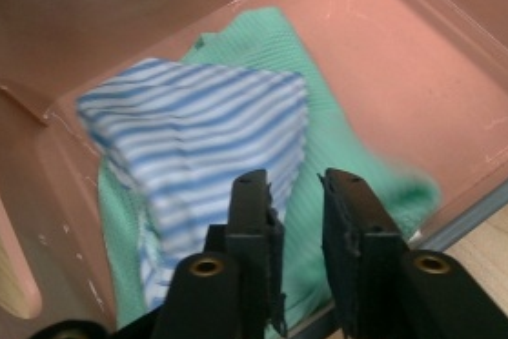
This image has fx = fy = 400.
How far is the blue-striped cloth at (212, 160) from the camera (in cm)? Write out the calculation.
Actual size ~ 7.6 cm
Edges: (134, 189), (304, 128)
Size in the image = sqrt((304 - 134)**2 + (189 - 128)**2) = 181 px
Depth = focal length * actual size / size in the image = 400 * 7.6 / 181 = 16.8 cm
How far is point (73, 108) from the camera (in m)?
0.227
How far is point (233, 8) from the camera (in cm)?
24.8
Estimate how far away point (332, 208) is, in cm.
9.0
